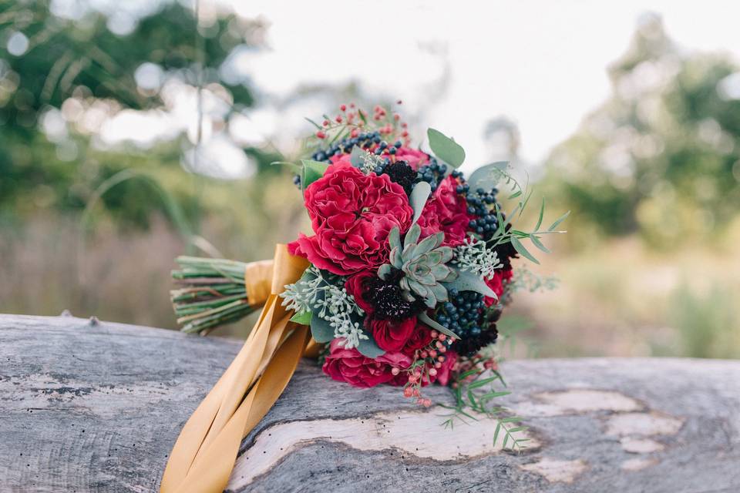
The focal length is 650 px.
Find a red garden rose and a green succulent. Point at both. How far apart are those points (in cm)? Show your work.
Red garden rose: at (351, 219), depth ≈ 59.5 cm
Green succulent: at (420, 265), depth ≈ 58.4 cm
Offset in the image plane ≈ 7.4 cm
Depth offset = 59.5 - 58.4 = 1.1 cm
Straight-line distance = √(offset in the image plane² + depth offset²) = √(7.4² + 1.1²) = 7.5 cm
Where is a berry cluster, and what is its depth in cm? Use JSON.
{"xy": [425, 367], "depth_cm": 64.2}
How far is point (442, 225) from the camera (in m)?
0.64
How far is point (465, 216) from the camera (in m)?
0.65
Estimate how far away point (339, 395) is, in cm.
65.5
